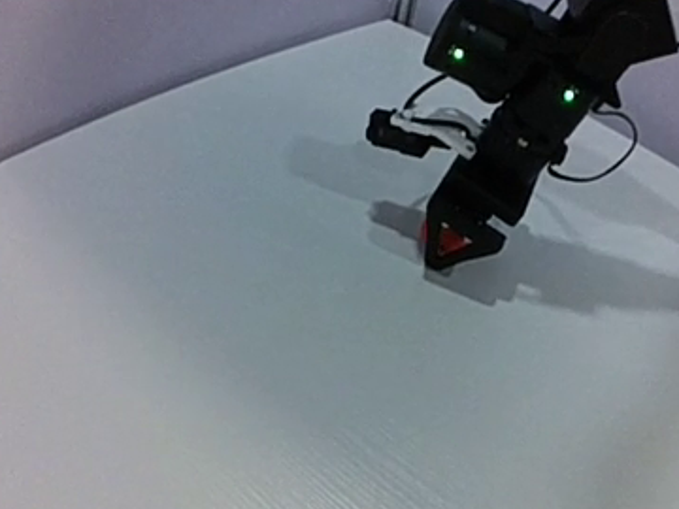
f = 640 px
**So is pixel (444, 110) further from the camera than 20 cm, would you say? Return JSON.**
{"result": true}

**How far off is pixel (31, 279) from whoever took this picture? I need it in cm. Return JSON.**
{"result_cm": 48.1}

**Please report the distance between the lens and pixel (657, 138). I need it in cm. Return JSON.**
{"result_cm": 81.5}

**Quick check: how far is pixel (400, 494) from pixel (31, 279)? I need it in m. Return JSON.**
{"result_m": 0.331}

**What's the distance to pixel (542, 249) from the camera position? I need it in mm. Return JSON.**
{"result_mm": 586}

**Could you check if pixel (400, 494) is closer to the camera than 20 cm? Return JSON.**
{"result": false}

